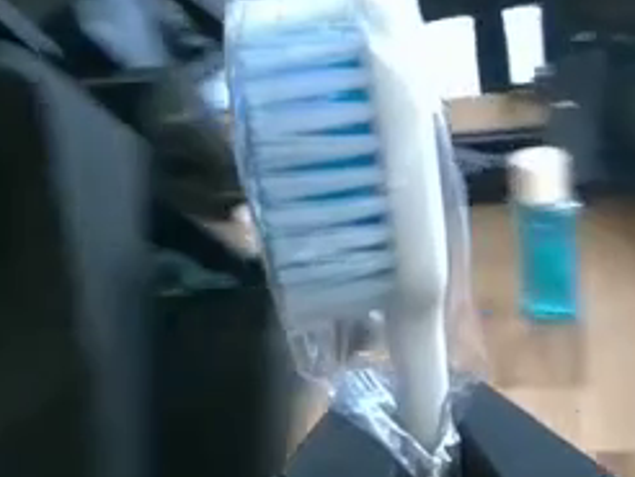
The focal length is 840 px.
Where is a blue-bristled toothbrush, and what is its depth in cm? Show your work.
Pixel: (336, 112)
Opposite edges: (260, 236), (442, 200)
Size in pixels = sqrt((442 - 260)^2 + (236 - 200)^2) = 186 px
Physical size ≈ 1.9 cm
Distance from the camera = focal length * physical size / size in pixels = 840 * 1.9 / 186 = 8.6 cm
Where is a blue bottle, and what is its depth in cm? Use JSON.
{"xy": [543, 192], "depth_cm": 40.2}
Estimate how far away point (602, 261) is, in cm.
47.1
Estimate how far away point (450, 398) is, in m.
0.09
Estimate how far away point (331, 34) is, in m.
0.08
